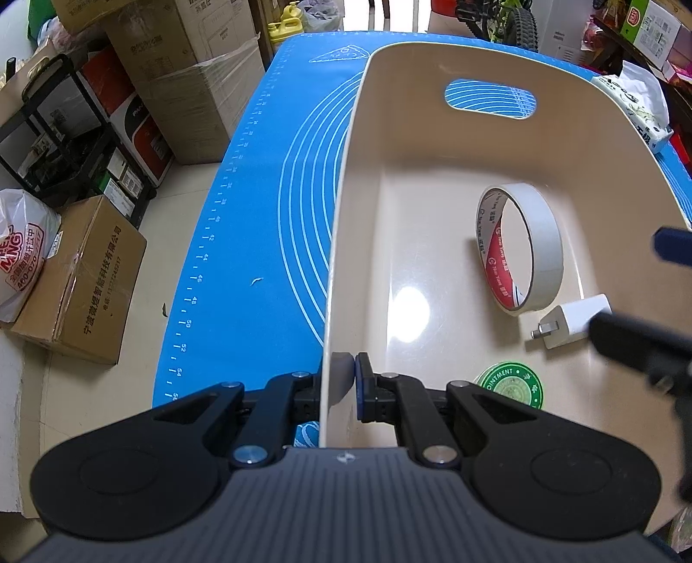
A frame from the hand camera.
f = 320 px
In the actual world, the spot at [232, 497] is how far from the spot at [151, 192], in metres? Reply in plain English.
Straight-line distance, the spot at [232, 497] to the spot at [151, 192]: 1.123 m.

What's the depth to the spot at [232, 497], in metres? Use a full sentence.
Relative to the camera, the spot at [232, 497] sits at a depth of 0.045 m.

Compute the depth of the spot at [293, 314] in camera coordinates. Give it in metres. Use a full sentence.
The spot at [293, 314] has a depth from the camera of 0.233 m.

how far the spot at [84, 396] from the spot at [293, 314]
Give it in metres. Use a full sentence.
The distance from the spot at [84, 396] to the spot at [293, 314] is 0.870 m.

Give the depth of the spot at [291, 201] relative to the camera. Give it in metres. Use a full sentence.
Seen from the camera, the spot at [291, 201] lies at a depth of 0.277 m.

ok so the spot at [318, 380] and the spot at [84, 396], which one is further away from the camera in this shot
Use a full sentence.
Between the spot at [84, 396] and the spot at [318, 380], the one that lies farther from the camera is the spot at [84, 396].

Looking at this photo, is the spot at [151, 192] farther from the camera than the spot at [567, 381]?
Yep

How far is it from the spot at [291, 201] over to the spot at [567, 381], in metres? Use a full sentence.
The spot at [291, 201] and the spot at [567, 381] are 0.270 m apart.

